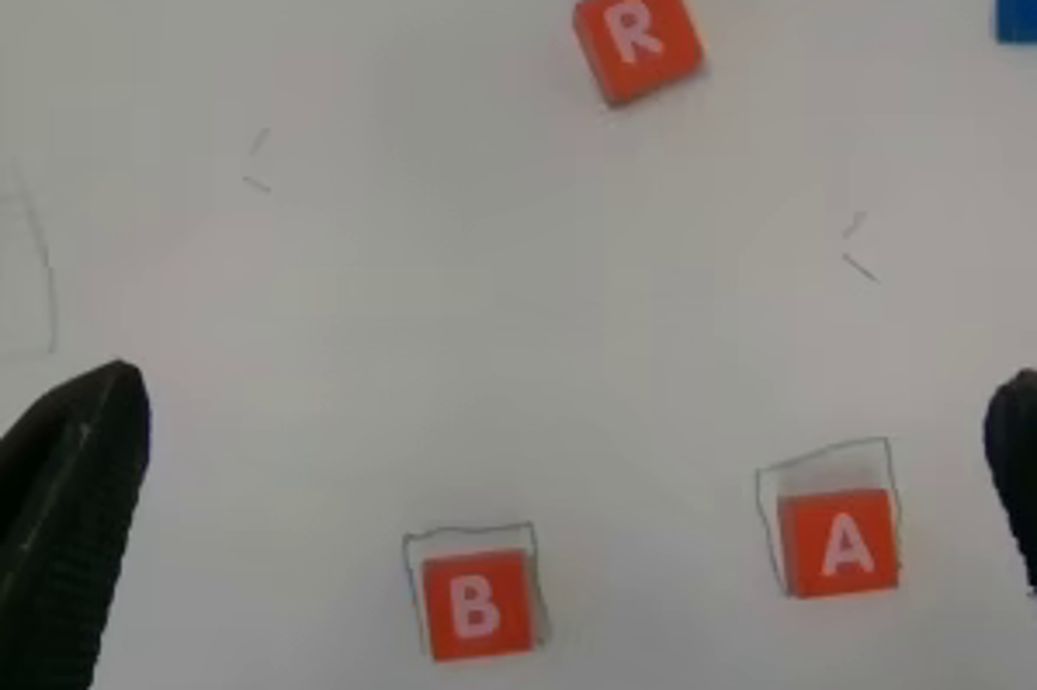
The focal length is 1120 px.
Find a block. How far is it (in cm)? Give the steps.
Location: (636, 26)
Edge pixels: (587, 59), (689, 15)
Size in pixels = √((689 - 587)² + (59 - 15)²) = 111 px
True size ≈ 3.3 cm
Depth = focal length · true size / size in pixels = 1120 · 3.3 / 111 = 33.3 cm
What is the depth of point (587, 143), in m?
0.34
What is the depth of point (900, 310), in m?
0.34
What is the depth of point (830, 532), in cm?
32.8
